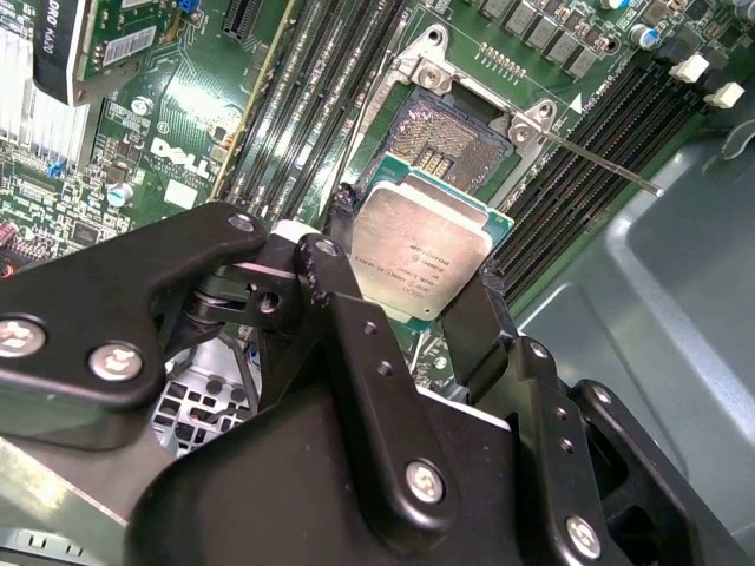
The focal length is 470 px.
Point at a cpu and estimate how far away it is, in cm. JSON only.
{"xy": [419, 250], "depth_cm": 14.3}
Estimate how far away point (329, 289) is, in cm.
9.7
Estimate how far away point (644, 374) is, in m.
0.177
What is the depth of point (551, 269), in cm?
24.1
